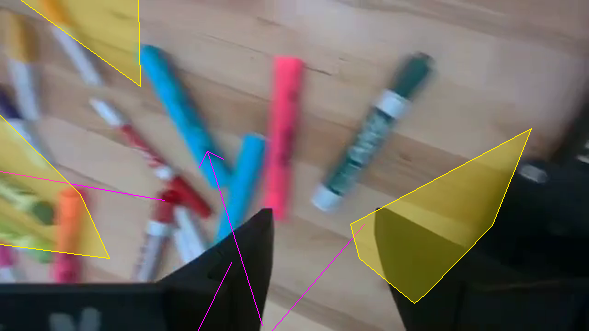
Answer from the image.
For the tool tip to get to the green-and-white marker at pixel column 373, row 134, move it 41 mm right, 7 mm up and 95 mm forward.
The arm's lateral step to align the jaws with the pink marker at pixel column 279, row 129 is 22 mm left.
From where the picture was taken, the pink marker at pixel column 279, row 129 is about 216 mm away.
